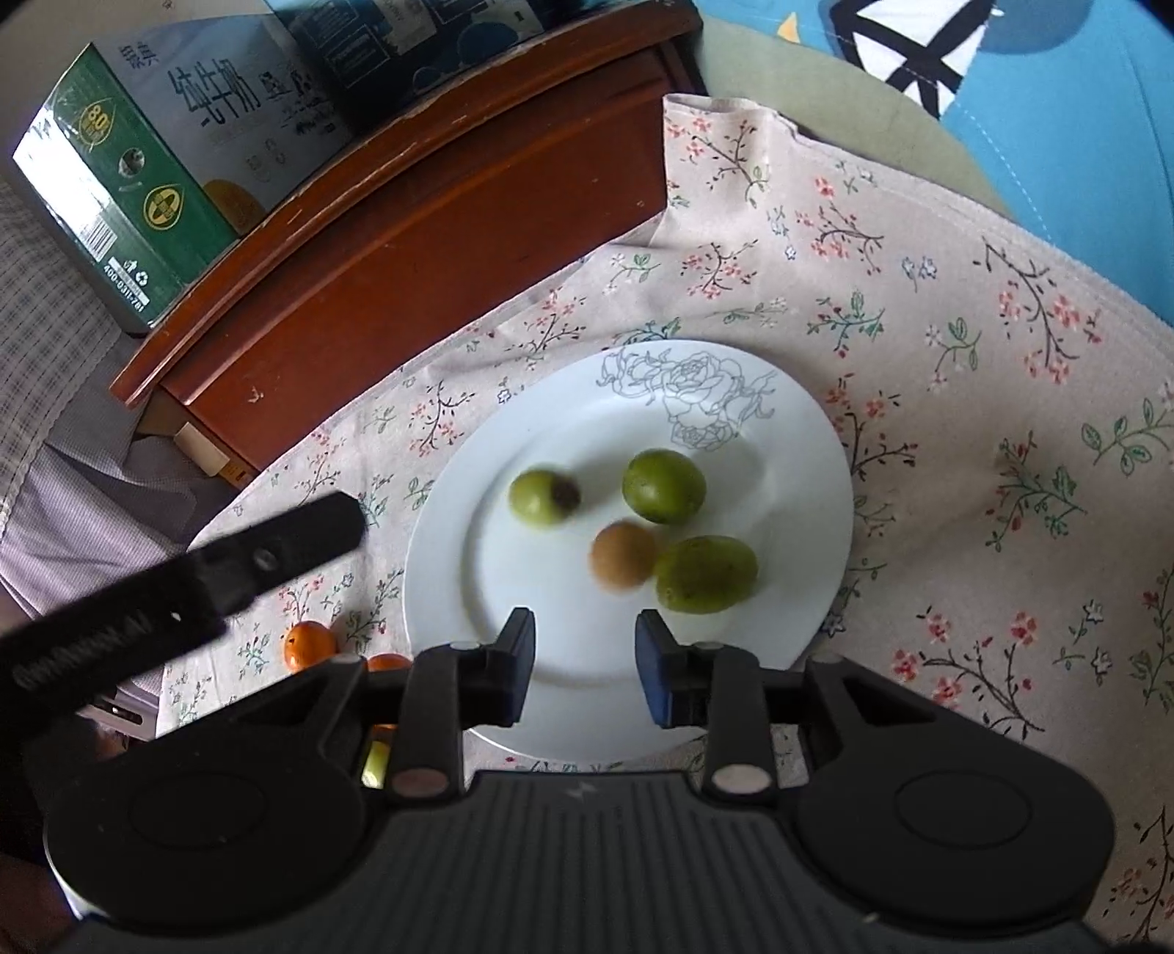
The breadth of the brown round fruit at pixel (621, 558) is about 26 mm.
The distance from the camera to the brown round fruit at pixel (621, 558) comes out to 198 mm.
